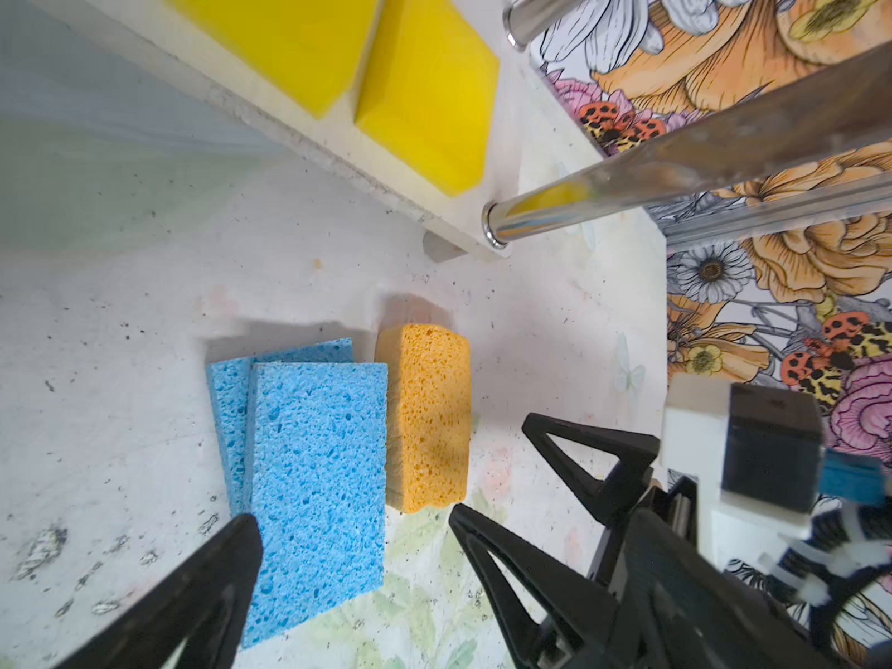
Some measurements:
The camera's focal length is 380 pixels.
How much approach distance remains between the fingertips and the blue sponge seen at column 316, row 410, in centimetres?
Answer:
Around 9.9 cm forward.
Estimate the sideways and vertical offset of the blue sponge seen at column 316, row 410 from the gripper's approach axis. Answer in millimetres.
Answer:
Move the gripper 67 mm left and 41 mm down.
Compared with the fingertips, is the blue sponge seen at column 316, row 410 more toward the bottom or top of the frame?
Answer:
The blue sponge seen at column 316, row 410 is nearer the top of the frame than the fingertips.
